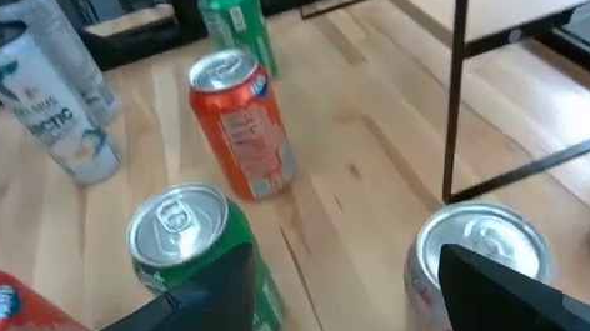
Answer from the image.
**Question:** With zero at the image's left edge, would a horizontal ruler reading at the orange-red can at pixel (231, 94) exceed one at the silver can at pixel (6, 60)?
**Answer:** yes

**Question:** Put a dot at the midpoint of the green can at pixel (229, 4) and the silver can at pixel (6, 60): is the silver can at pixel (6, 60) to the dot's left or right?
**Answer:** left

